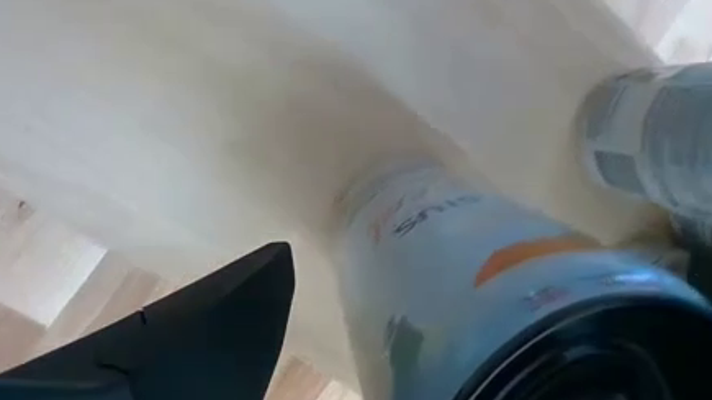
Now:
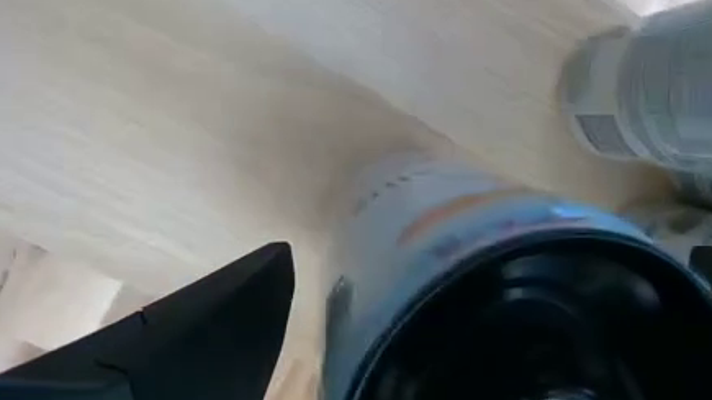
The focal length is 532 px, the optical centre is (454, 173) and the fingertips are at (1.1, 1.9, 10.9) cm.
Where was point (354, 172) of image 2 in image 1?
[366, 176]
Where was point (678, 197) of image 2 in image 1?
[675, 238]
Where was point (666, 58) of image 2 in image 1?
[698, 112]
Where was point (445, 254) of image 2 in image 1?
[533, 307]
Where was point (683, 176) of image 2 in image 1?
[685, 219]
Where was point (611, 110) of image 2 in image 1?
[632, 152]
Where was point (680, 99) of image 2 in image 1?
[708, 155]
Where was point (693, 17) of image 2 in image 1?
out of view
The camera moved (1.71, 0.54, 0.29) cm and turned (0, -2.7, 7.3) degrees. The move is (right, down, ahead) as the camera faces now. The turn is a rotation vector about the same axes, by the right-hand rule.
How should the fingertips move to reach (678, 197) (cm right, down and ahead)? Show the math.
Match in image 1: (675, 238)
Lens distortion: small
With the camera's turn undone = (675, 238) rotated by (0, 2.7, -7.3) degrees = (712, 209)
Shift in x = 712 - 678 = 34 px
Pixels from centre = 712 - 454 = 258 px
Depth = (focal length · move right - pixels from centre · move ahead) / shift = (532 · 1.71 - 258 · 0.29) / 34 = (909.72 - 74.82) / 34 = 834.9 / 34 = 24.6 cm
Right of the camera = (x - centre x) · depth / focal length = (678 - 454) · 24.6 / 532 = 10.4 cm
Down from the camera = (y - centre y) · depth / focal length = (197 - 173) · 24.6 / 532 = 1.1 cm
From the fingertips = (right, down, depth) - fingertips = (10.4, 1.1, 24.6) - (1.1, 1.9, 10.9) = (9.3, -0.8, 13.7) cm
Between the fingers? no
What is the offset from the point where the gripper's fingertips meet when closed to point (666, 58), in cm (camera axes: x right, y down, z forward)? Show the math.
Match in image 1: (698, 112)
Lens distortion: small
With the camera's turn undone = (698, 112) rotated by (0, 2.7, -7.3) degrees = (719, 78)
Shift in x = 719 - 666 = 53 px
Pixels from centre = 719 - 454 = 265 px
Depth = (focal length · move right - pixels from centre · move ahead) / shift = (532 · 1.71 - 265 · 0.29) / 53 = (909.72 - 76.85) / 53 = 832.87 / 53 = 15.7 cm
Right of the camera = (x - centre x) · depth / focal length = (666 - 454) · 15.7 / 532 = 6.3 cm
Down from the camera = (y - centre y) · depth / focal length = (58 - 173) · 15.7 / 532 = -3.4 cm
From the fingertips = (right, down, depth) - fingertips = (6.3, -3.4, 15.7) - (1.1, 1.9, 10.9) = (5.2, -5.3, 4.8) cm
Between the fingers? no
